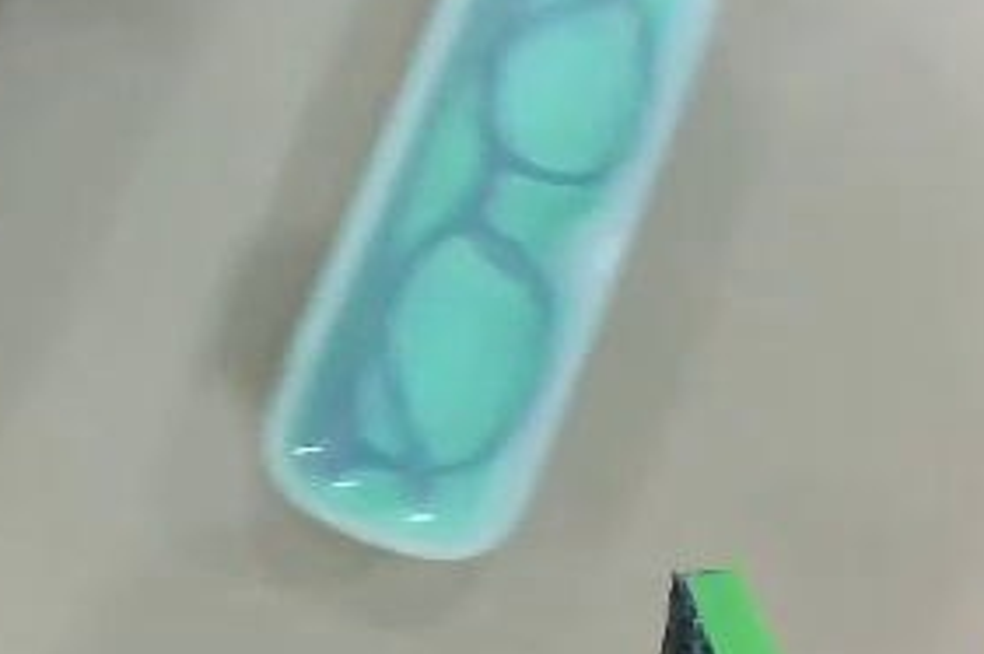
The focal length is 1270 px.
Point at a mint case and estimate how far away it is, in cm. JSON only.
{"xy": [502, 215], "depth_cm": 29.9}
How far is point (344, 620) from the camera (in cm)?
29.6
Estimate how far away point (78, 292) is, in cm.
28.3
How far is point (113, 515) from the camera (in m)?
0.28
